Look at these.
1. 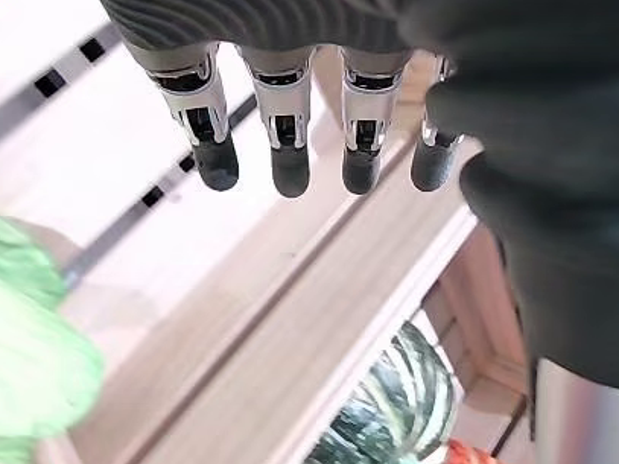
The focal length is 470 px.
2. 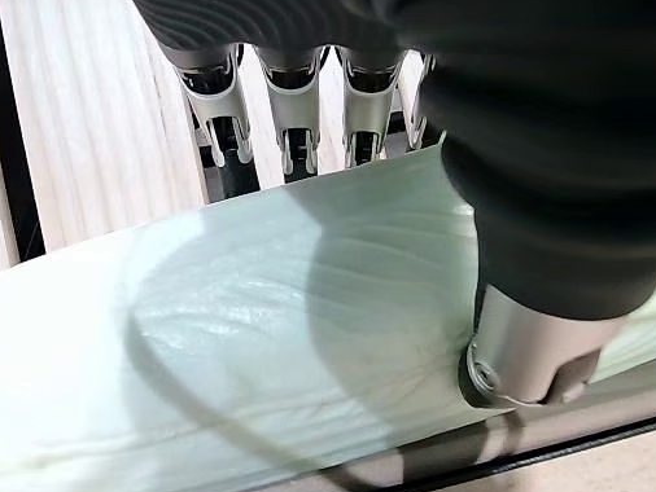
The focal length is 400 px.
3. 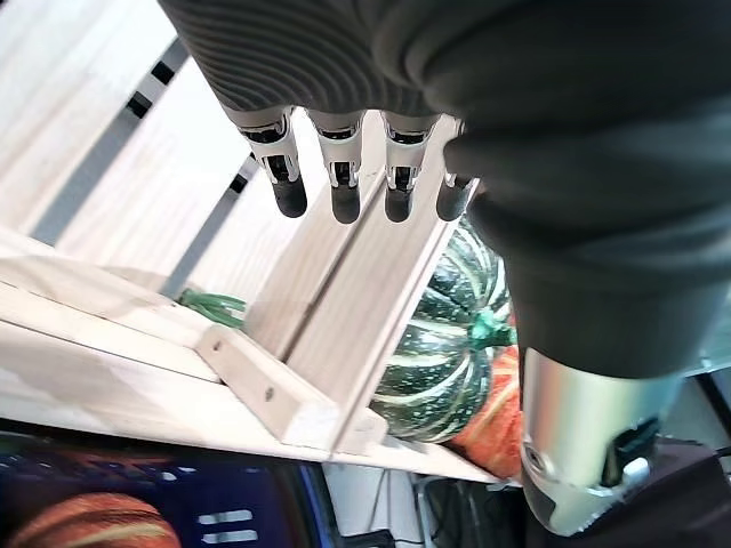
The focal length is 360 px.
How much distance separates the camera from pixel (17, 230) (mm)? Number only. 185
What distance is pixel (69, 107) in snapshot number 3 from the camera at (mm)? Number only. 187
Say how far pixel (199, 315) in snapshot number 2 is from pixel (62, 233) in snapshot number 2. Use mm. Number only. 79
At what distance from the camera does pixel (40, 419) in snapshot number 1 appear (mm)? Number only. 166
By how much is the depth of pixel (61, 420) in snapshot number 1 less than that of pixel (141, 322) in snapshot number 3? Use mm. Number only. 45
